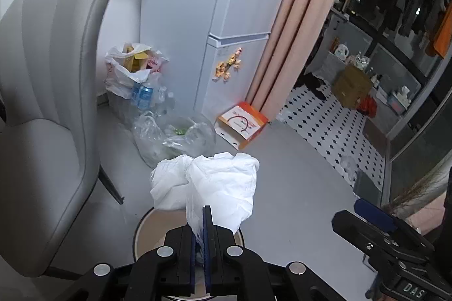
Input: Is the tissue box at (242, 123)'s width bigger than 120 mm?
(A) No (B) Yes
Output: B
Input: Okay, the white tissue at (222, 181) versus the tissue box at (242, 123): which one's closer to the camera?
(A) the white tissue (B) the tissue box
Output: A
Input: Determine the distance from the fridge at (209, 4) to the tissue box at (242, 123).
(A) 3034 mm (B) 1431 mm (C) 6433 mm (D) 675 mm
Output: D
